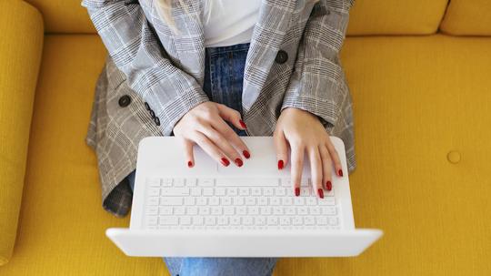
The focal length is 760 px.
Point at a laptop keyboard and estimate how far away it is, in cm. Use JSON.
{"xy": [236, 204], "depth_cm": 125.4}
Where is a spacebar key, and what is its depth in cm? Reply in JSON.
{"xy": [246, 182], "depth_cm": 127.4}
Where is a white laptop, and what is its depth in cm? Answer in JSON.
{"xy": [236, 207], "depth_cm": 125.1}
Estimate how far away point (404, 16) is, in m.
1.619
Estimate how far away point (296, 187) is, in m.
1.260
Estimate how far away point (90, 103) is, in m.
1.561
